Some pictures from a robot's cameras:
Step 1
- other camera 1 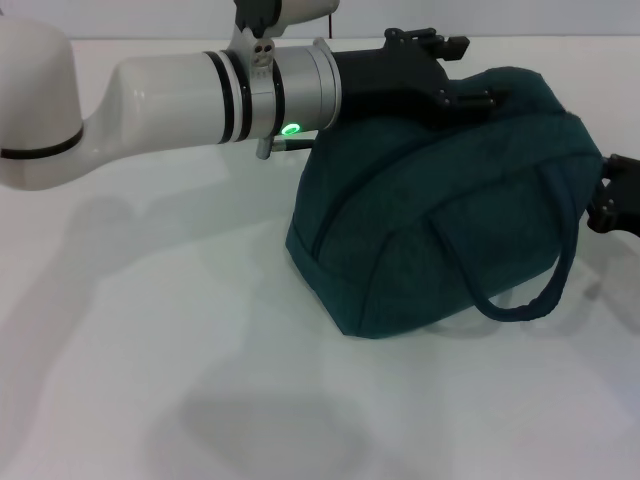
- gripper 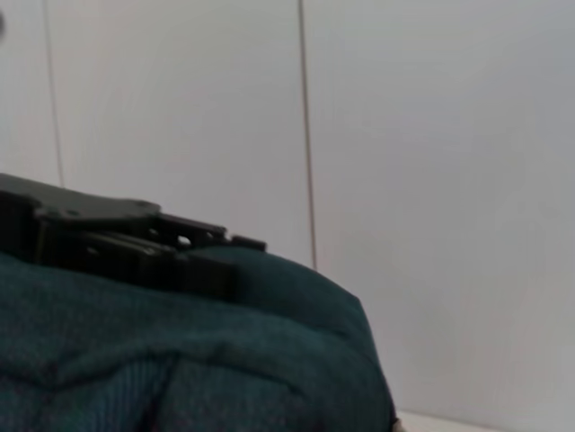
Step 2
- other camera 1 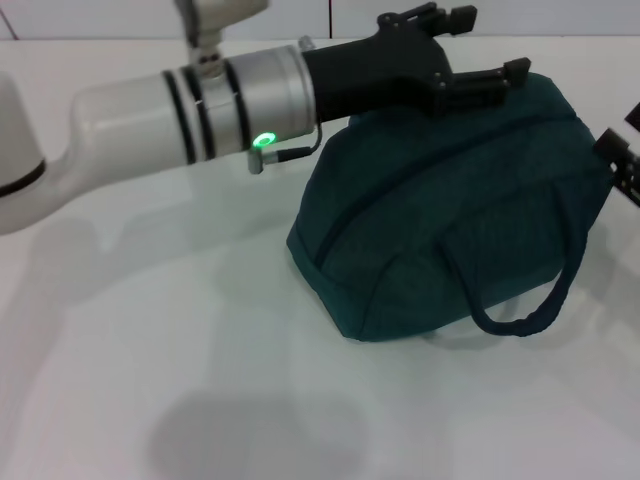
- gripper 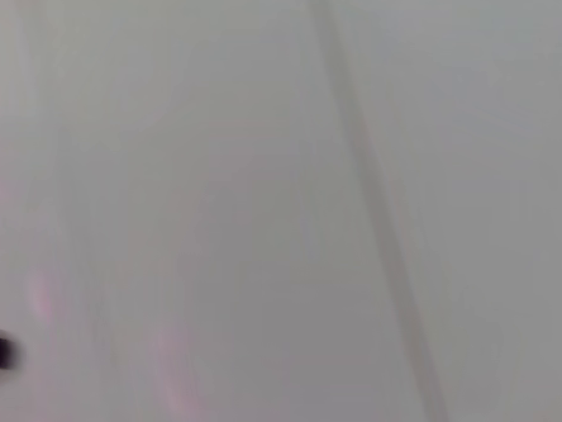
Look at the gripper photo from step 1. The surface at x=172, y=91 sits 56.6 cm from the camera.
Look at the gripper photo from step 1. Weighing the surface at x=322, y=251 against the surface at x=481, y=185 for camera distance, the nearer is the surface at x=481, y=185.
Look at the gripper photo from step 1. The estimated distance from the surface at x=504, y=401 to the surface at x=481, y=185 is 16.8 cm.
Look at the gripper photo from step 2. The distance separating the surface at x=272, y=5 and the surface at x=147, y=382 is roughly 27.0 cm.
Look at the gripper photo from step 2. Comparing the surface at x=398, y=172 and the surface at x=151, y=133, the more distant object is the surface at x=151, y=133.
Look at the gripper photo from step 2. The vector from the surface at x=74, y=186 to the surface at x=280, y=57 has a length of 19.4 cm.
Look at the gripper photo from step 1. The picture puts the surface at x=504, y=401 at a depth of 42.5 cm.
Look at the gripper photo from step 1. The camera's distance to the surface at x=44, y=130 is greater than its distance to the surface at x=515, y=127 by 28.4 cm.
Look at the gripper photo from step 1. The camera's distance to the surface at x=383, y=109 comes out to 44.8 cm.
